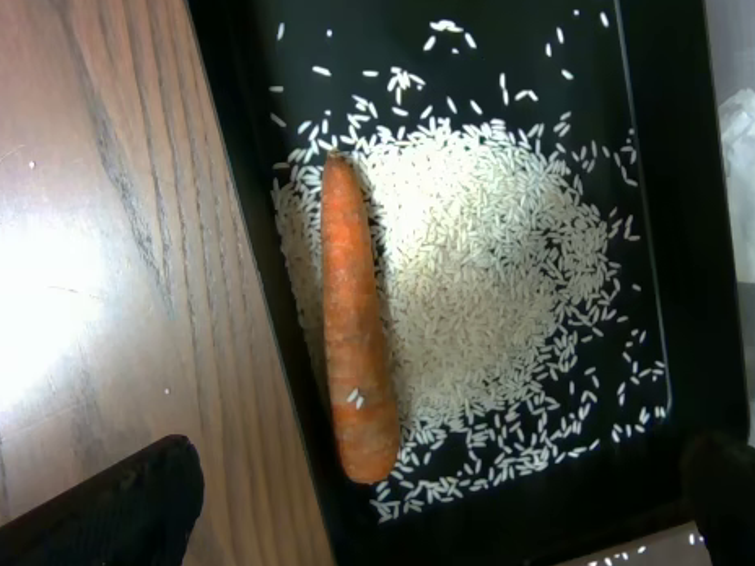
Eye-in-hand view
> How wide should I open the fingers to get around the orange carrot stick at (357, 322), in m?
0.023
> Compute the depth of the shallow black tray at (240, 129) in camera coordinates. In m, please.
0.204
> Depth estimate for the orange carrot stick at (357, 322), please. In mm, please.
203
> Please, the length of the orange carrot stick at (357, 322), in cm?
13.1
